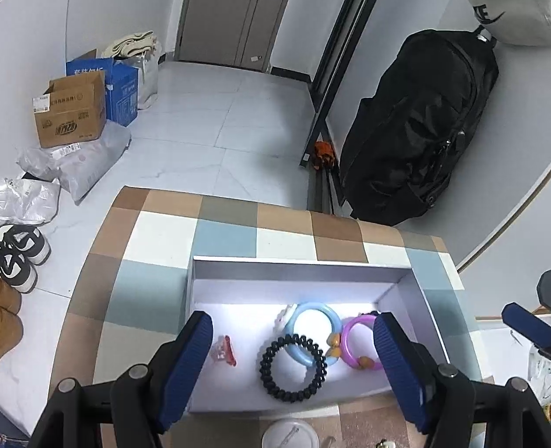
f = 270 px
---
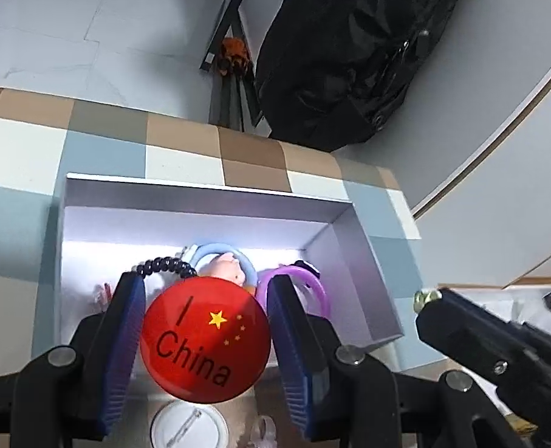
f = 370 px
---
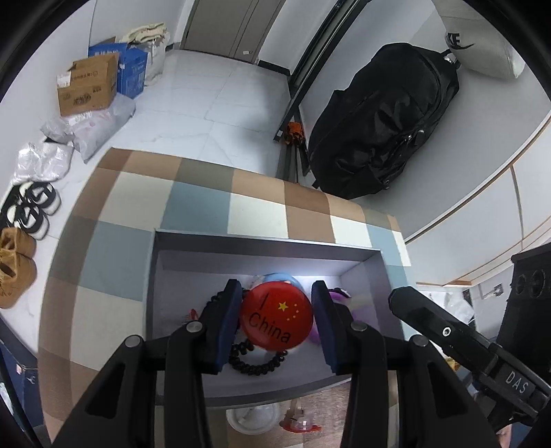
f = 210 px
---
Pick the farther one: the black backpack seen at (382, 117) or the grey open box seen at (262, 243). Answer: the black backpack
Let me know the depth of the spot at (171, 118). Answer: 32.9 in
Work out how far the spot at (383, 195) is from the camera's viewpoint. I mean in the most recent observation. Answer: 19.2 in
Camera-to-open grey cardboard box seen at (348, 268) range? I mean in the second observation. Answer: 9.6 in
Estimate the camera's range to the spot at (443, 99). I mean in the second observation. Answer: 18.5 in
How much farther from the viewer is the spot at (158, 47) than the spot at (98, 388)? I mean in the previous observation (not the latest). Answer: 39.3 in
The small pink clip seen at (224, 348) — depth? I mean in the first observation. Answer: 6.7 in
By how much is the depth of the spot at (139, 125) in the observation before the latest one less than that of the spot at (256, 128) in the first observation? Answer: 41.4 in
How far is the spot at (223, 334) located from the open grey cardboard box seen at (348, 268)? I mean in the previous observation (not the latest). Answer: 6.2 in
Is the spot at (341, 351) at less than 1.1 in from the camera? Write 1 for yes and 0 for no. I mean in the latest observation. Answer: 0
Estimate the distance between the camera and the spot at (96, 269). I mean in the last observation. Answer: 4.9 in
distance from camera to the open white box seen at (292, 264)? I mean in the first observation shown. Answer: 7.2 in
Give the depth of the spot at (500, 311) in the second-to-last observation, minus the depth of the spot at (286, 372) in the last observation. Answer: 40.5 in
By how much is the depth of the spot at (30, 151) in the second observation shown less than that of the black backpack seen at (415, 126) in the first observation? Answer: 7.1 in
